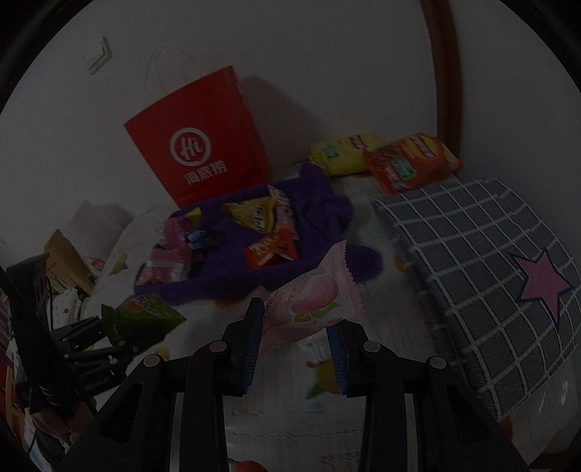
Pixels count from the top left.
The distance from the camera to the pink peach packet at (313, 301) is 10.7 cm.
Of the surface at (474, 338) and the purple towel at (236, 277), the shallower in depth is the surface at (474, 338).
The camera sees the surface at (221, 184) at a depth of 43.9 cm.
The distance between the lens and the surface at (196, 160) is 38.7 cm.
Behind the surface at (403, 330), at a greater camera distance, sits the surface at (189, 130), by 13.3 cm.
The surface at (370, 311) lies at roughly 22.9 cm from the camera.
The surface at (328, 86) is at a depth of 40.0 cm.
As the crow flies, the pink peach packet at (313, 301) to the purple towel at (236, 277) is 18.2 cm.
